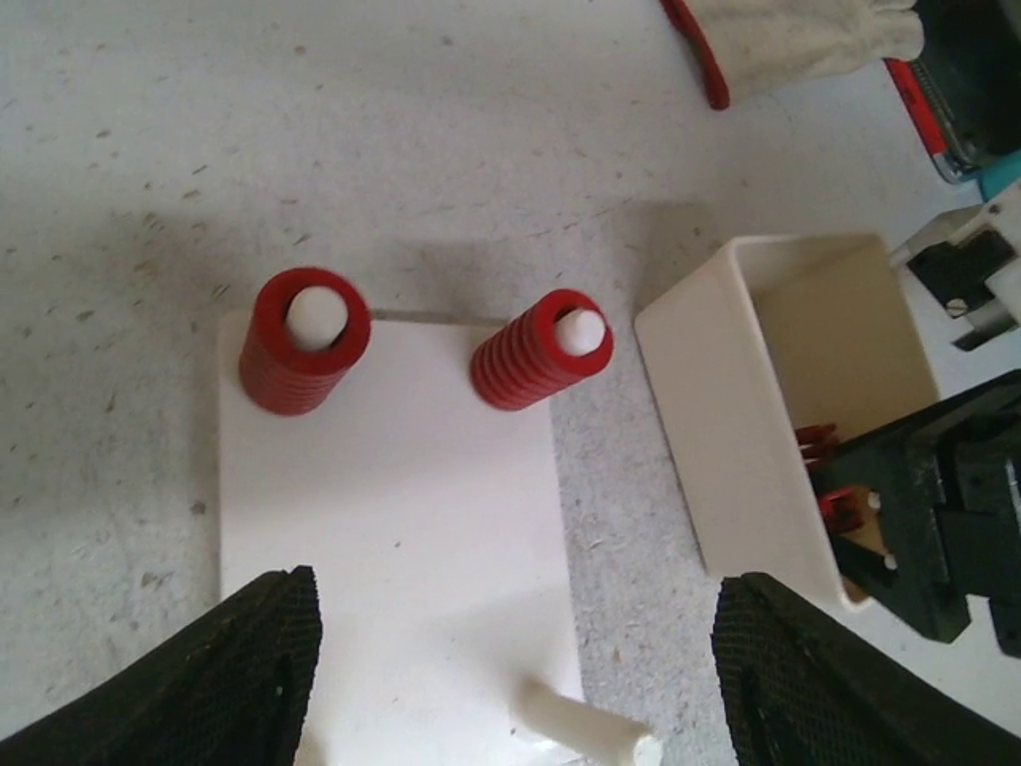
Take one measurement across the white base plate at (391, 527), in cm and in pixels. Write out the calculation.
True size ≈ 11.8 cm
Opposite edges: (220, 538), (563, 538)
Size in pixels = 563 - 220 = 343 px
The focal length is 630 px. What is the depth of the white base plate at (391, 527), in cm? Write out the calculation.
Depth = focal length · true size / size in pixels = 630 · 11.8 / 343 = 21.7 cm
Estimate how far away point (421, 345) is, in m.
0.229
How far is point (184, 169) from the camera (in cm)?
21.7
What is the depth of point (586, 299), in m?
0.203
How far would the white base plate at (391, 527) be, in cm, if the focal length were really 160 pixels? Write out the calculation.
Depth = focal length · true size / size in pixels = 160 · 11.8 / 343 = 5.5 cm
